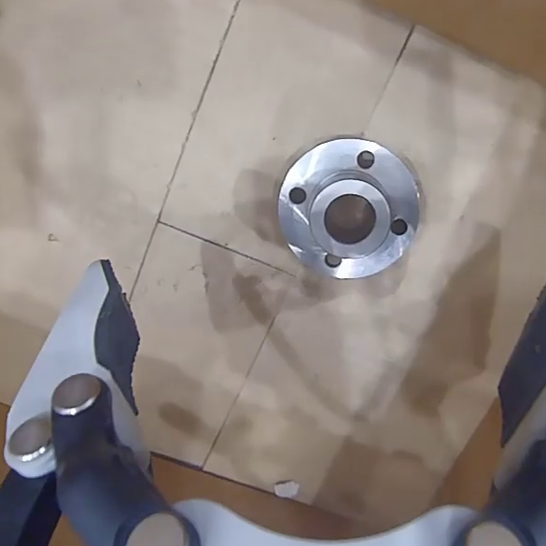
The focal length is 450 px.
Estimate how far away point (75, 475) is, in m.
0.068
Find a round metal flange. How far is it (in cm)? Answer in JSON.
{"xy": [348, 210], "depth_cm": 16.8}
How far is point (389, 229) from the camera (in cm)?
17.1
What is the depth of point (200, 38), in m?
0.158
